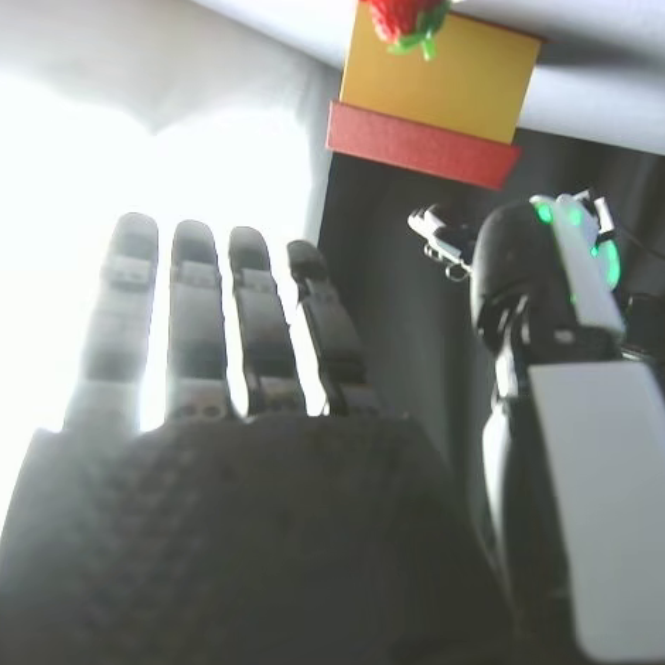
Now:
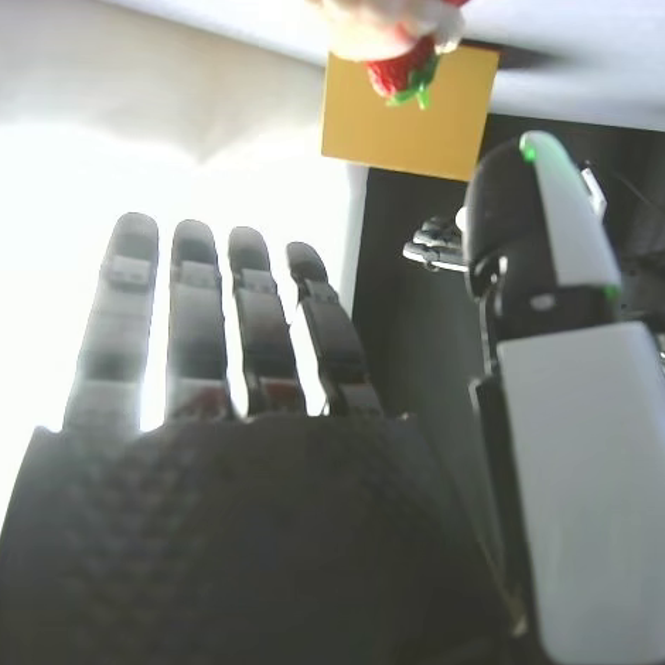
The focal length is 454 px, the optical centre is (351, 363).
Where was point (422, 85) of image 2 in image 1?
[429, 32]
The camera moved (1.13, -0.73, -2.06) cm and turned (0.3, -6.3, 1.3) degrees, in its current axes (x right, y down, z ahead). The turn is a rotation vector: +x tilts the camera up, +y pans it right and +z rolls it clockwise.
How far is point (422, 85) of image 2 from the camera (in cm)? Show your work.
In image 1: (429, 32)
Lens distortion: too large to triangulate
Depth ≈ 15.0 cm
